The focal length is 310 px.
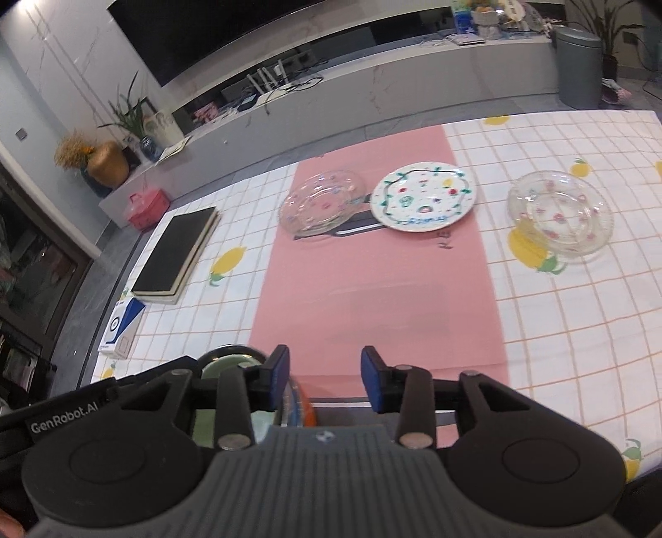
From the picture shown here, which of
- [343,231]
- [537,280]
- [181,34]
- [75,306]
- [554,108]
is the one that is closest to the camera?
[537,280]

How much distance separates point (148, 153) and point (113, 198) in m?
0.55

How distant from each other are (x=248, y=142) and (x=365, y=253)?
1.42m

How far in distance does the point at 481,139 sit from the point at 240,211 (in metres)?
0.46

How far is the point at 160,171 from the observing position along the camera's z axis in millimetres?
1686

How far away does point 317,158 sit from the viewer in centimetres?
58.4

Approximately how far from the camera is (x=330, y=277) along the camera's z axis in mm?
389

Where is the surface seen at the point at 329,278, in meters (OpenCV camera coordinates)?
(0.004, 0.000, 0.388)

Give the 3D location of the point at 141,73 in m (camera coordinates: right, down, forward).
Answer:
(-1.131, -1.256, 1.336)

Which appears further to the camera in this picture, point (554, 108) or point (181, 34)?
point (181, 34)

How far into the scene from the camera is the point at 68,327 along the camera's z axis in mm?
1631

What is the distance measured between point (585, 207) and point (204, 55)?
69.10 inches

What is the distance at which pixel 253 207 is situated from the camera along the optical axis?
22.28 inches

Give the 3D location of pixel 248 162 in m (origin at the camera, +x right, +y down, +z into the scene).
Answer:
(-0.443, -0.657, 1.637)

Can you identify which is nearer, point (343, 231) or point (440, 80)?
point (343, 231)

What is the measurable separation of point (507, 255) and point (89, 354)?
6.189 ft

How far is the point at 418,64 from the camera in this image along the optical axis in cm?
113.6

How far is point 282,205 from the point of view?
1.694ft

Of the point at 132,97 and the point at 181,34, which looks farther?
the point at 132,97

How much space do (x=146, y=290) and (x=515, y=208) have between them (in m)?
0.61

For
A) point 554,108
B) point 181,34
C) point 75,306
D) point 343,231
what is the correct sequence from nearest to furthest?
point 343,231, point 554,108, point 181,34, point 75,306

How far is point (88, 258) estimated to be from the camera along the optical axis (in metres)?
2.02

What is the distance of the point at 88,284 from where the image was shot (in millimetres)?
1848
